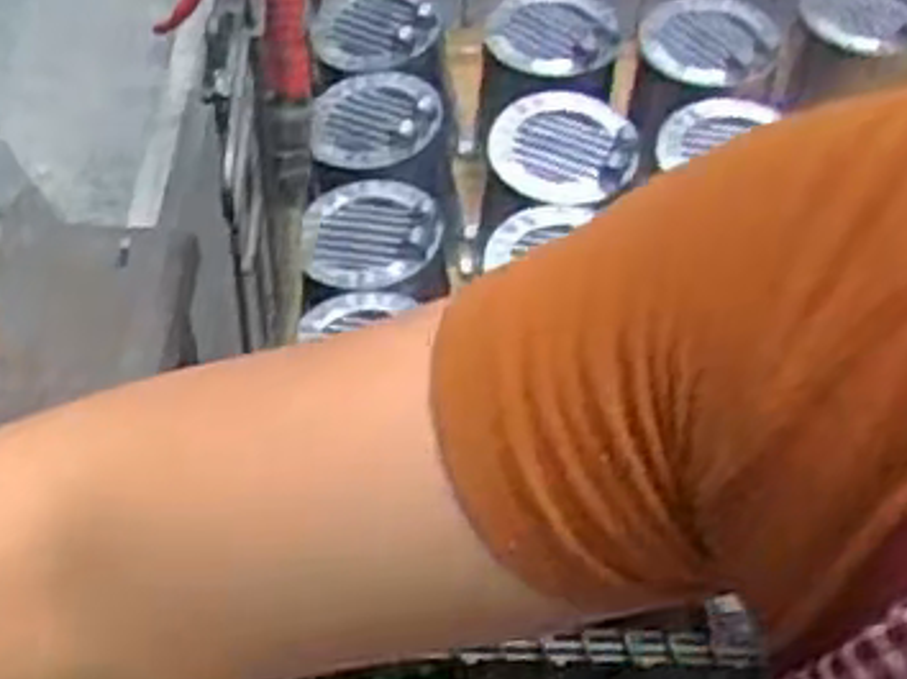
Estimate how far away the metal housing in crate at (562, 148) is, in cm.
88.1
